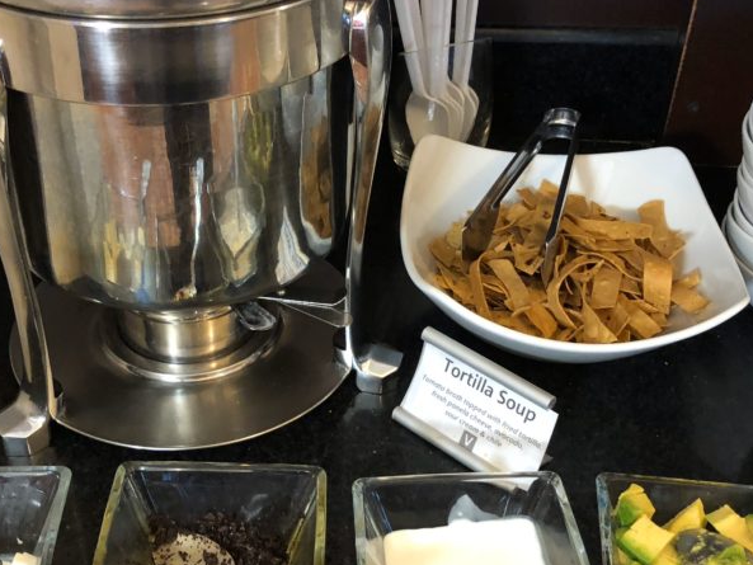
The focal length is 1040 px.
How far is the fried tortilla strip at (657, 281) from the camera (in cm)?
71.9
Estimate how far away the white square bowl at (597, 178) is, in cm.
81.9
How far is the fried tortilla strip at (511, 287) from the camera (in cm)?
72.0
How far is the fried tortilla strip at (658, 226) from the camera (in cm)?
78.4
